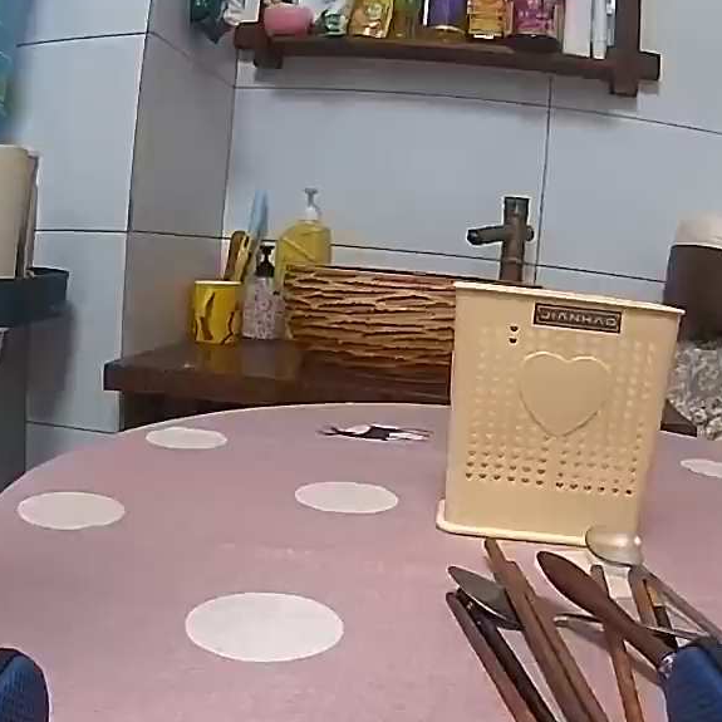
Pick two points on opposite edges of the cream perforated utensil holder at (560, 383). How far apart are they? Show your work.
True size: about 12.9 cm
Opposite edges: (451, 404), (658, 430)
Size in pixels = sqrt((658 - 451)^2 + (430 - 404)^2) = 209 px
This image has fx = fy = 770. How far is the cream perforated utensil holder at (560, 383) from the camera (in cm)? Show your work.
Depth = focal length * true size / size in pixels = 770 * 12.9 / 209 = 47.5 cm
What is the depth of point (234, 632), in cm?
33.2
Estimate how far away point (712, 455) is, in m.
0.737
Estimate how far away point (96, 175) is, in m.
1.026
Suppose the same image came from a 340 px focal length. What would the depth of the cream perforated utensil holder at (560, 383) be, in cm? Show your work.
Depth = focal length * true size / size in pixels = 340 * 12.9 / 209 = 21.0 cm
